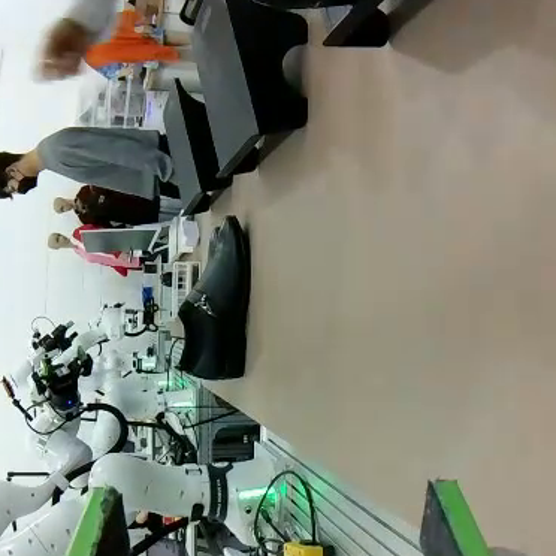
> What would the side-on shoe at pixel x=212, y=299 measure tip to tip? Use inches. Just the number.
10.3
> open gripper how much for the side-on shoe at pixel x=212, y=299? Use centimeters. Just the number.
9.8
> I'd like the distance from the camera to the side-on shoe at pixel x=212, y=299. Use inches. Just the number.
33.8
